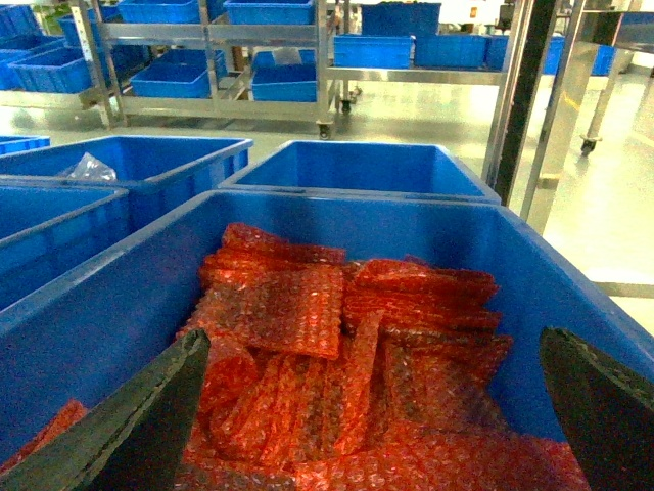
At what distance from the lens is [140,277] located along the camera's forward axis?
12.71 inches

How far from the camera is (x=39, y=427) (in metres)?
0.227

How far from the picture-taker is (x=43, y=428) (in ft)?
0.751

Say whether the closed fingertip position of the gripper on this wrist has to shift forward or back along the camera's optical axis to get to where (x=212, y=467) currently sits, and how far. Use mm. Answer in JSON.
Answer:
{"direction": "forward", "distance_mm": 118}

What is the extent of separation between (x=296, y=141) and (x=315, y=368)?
676 mm

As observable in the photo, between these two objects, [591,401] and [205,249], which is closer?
[591,401]

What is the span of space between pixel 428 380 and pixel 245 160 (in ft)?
2.316

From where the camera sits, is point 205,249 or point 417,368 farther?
point 205,249

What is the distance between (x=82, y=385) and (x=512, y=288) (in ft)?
1.143

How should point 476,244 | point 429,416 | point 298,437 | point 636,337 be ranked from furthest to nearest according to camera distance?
point 476,244
point 429,416
point 298,437
point 636,337

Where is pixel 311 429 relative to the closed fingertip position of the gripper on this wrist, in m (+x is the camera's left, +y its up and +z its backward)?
(0.023, -0.089, -0.161)

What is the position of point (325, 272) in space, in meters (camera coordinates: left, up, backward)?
(0.008, -0.018, -0.412)

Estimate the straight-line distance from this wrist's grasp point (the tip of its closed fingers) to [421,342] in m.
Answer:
0.286

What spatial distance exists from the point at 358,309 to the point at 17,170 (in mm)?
683

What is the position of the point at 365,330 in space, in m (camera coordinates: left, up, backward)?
(-0.027, -0.064, -0.345)

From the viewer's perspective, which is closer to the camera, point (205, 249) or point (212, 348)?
point (212, 348)

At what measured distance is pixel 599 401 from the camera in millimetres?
81

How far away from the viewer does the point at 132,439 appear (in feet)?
0.222

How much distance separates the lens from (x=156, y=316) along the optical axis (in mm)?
346

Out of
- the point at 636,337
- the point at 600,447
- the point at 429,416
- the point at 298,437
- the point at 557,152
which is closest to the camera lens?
the point at 600,447

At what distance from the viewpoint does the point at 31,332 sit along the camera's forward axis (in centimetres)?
22.2

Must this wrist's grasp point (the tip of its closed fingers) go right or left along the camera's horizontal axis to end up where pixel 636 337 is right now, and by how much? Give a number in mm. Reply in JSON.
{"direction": "right", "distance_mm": 151}

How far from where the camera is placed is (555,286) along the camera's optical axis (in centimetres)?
29.9

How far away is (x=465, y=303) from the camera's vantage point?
1.294 ft

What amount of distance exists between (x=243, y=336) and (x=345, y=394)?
101 millimetres

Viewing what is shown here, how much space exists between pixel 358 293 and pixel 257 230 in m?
0.138

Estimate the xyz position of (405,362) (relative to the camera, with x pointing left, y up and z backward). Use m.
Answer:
(-0.061, -0.092, -0.349)
